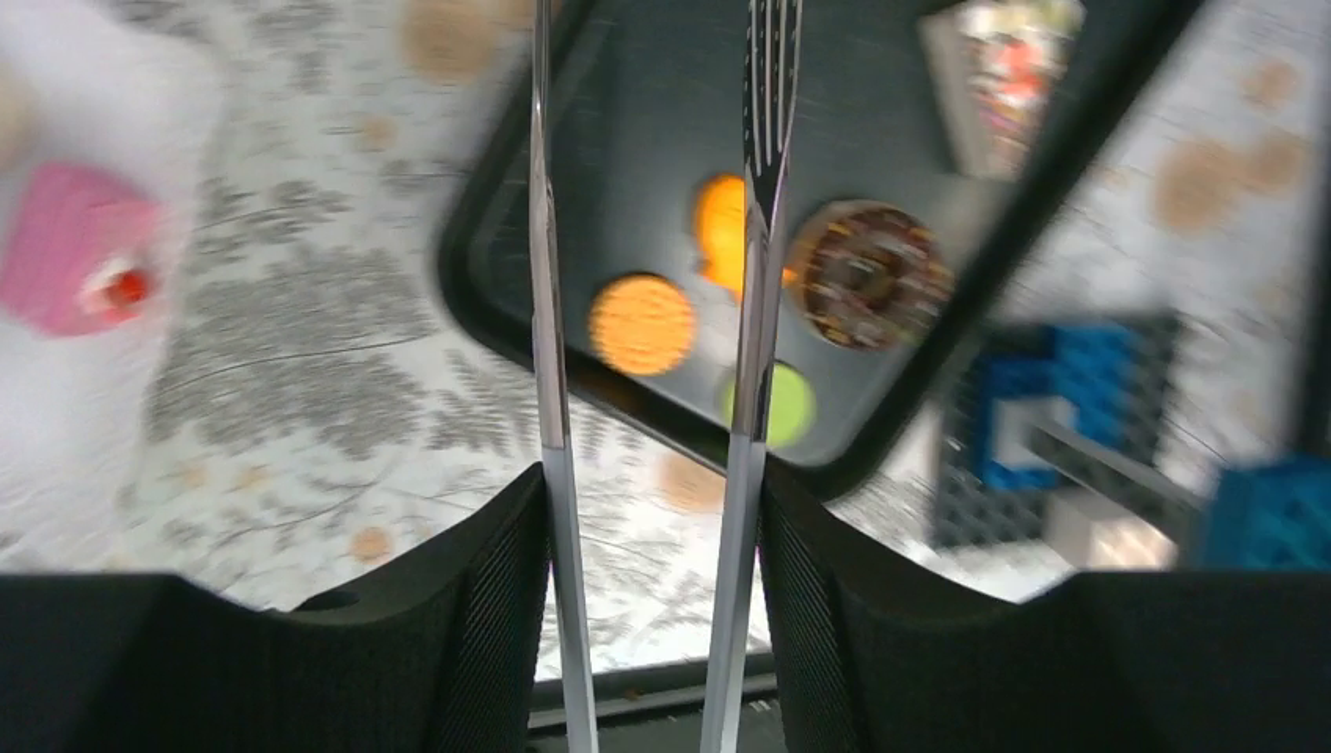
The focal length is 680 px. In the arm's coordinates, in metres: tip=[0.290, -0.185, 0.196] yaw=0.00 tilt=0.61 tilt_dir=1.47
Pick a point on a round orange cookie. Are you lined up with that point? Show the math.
Round orange cookie: pixel (644, 322)
Going straight down, the gripper lands at: (639, 326)
Gap right in the picture ≈ 0.002 m
Gap up in the picture ≈ 0.002 m
Picture right, in the arm's axes = (cos(yaw), sin(yaw)) = (cos(0.00), sin(0.00)) = (1.000, 0.000)
Picture up, in the arm's axes = (-sin(yaw), cos(yaw)) = (0.000, 1.000)
Move = gap right × picture right + gap up × picture up = 0.002 × (1.000, 0.000) + 0.002 × (0.000, 1.000) = (0.002, 0.002) m
Goal = tip + move = (0.290, -0.185) + (0.002, 0.002) = (0.292, -0.183) m
Length of the move = √(0.002² + 0.002²) = 0.003 m
Lined up (within 0.02 m)? 0.003 < 0.02, so yes
